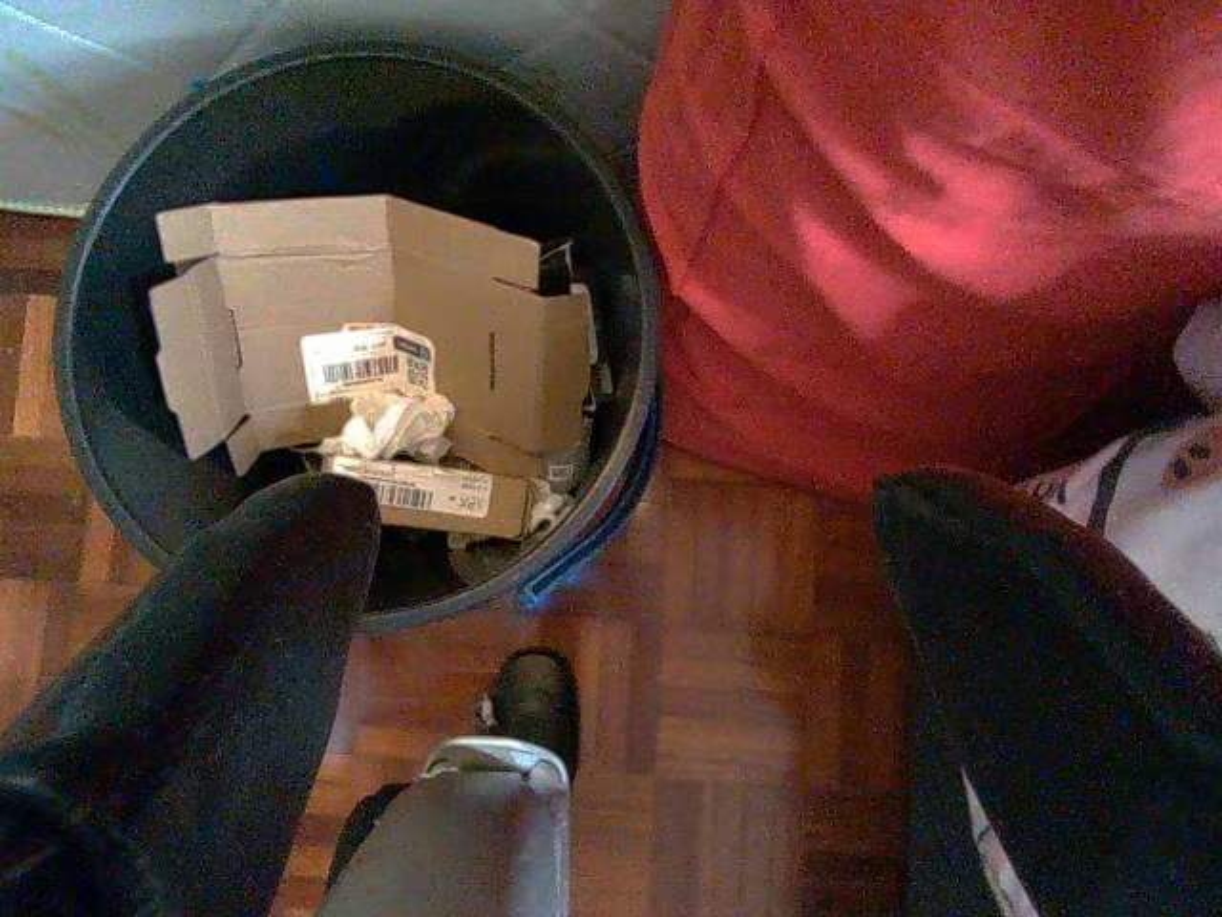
1. Would the gripper, opening to 0.08 m, be too small for the white barcode label? Format: JSON
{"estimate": false}
2. State which way the white barcode label must move sideways for it to be horizontally centred in the photo. Format: JSON
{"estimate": "right"}
